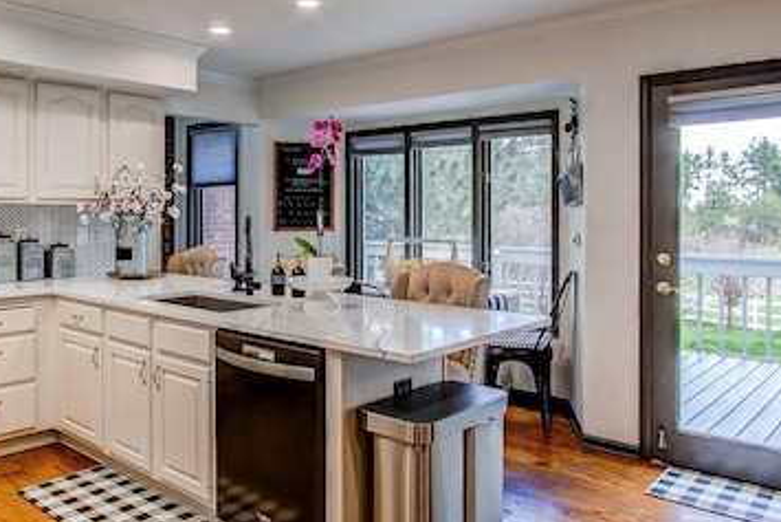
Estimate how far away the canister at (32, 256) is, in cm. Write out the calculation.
Endpoints: (30, 236), (31, 281)
Actual size: about 28.5 cm
Size in pixels = sqrt((31 - 30)^2 + (281 - 236)^2) = 45 px
Focal length: about 670 px
Distance from the camera = focal length * actual size / size in pixels = 670 * 28.5 / 45 = 424.3 cm
